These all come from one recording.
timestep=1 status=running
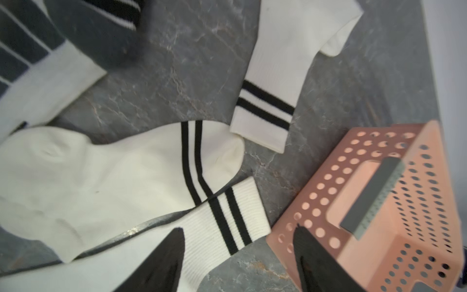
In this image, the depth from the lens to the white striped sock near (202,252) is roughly 17 cm.
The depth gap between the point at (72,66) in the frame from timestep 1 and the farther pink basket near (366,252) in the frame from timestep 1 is 19 cm.
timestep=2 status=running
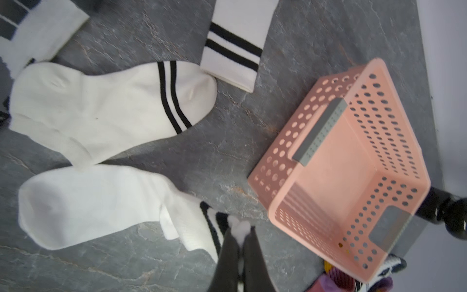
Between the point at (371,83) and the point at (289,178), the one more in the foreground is the point at (289,178).
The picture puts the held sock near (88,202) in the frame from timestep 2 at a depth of 18 cm.
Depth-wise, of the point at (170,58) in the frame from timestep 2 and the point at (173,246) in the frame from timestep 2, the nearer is the point at (170,58) in the frame from timestep 2.
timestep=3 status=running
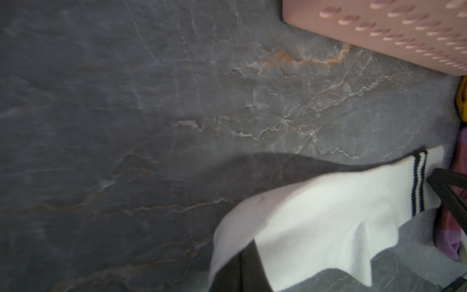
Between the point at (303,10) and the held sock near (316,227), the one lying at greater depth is the held sock near (316,227).
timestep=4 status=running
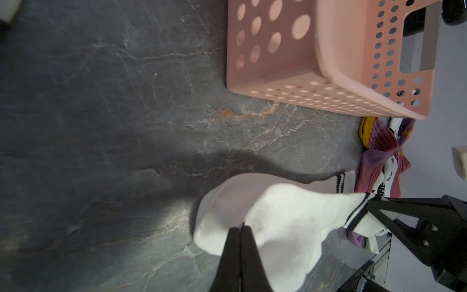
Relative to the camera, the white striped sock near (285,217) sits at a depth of 15 cm.
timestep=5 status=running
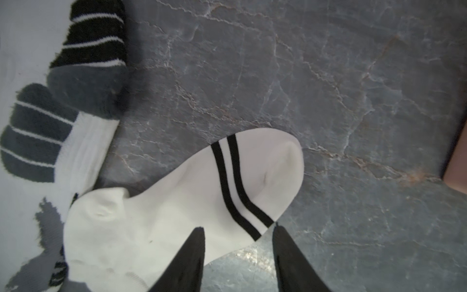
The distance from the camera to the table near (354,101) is 12 cm.
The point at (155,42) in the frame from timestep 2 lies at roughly 17 cm from the camera.
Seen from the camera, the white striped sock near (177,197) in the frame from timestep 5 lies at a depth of 12 cm.
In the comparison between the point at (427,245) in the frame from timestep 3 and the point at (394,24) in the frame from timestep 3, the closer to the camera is the point at (394,24) in the frame from timestep 3.
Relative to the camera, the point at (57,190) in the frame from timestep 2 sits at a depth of 17 cm.
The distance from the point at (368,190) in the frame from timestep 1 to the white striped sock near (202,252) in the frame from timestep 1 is 17 cm.
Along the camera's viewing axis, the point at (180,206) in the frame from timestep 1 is 16 cm out.
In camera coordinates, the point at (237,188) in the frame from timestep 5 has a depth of 12 cm.
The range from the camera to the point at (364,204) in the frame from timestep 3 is 15 cm.
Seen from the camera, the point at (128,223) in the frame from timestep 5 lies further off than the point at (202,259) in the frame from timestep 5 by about 3 cm.
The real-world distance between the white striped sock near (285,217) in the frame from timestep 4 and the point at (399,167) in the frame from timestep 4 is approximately 52 cm.
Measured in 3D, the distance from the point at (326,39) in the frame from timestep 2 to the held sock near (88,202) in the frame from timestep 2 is 37 cm.
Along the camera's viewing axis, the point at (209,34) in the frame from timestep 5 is 12 cm out.
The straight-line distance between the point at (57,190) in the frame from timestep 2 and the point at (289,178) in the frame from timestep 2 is 24 cm.
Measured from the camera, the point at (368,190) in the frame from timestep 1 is 15 cm away.
